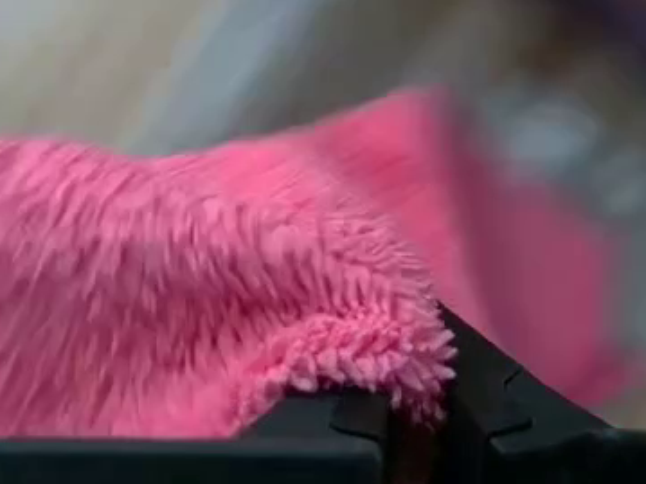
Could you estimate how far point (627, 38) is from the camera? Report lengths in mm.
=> Approximately 198 mm.
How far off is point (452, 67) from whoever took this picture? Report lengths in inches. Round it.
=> It's roughly 8 in from the lens.
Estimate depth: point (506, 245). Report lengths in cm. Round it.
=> I'd estimate 21 cm.
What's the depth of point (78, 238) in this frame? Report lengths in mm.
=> The depth is 100 mm.
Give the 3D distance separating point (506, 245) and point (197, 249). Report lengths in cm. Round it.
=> The distance is about 14 cm.
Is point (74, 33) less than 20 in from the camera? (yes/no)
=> yes
